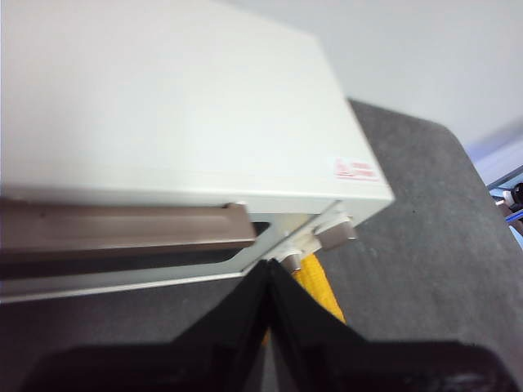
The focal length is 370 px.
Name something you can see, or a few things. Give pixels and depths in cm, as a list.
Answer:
- oven (179, 123): 22.8 cm

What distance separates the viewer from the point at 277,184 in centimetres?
24.6

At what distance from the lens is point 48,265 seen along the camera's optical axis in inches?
7.83

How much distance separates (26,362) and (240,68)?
285 mm

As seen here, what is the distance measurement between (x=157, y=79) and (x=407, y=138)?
0.736 m

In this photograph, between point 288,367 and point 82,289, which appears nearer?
point 288,367

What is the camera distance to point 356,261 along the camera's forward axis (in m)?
0.556

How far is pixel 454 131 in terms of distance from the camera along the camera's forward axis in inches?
41.65

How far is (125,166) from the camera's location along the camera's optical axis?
192mm

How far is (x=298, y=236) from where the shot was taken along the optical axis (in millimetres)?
329

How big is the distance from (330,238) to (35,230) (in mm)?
227

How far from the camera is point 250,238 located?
0.226 m

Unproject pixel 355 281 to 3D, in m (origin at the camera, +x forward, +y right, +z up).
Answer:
(0.533, 0.127, -0.123)

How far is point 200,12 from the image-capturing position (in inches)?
12.07

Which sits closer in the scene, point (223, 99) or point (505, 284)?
point (223, 99)

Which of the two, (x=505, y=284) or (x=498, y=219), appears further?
(x=498, y=219)

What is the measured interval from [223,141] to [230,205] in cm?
4.3

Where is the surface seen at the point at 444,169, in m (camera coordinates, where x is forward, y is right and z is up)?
(0.878, 0.417, 0.064)
